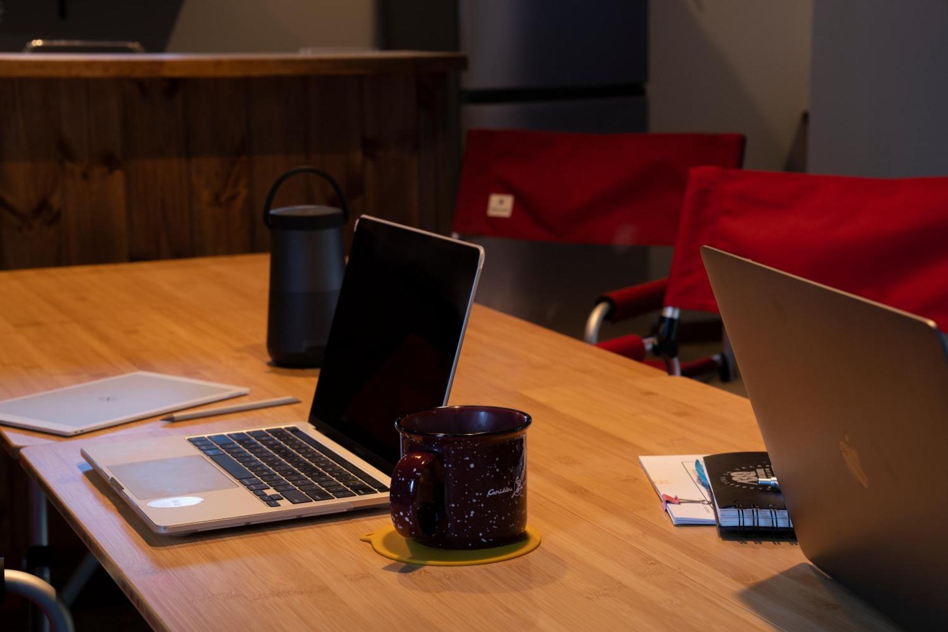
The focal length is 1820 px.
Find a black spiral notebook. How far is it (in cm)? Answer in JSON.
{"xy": [745, 492], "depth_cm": 137.4}
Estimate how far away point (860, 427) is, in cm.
110.0
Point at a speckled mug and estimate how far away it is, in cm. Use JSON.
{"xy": [461, 476], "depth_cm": 129.1}
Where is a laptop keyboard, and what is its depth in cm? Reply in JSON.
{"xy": [286, 466], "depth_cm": 148.1}
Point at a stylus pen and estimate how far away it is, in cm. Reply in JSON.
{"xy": [230, 409], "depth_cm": 170.7}
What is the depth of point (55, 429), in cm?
162.8
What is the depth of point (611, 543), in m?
1.329
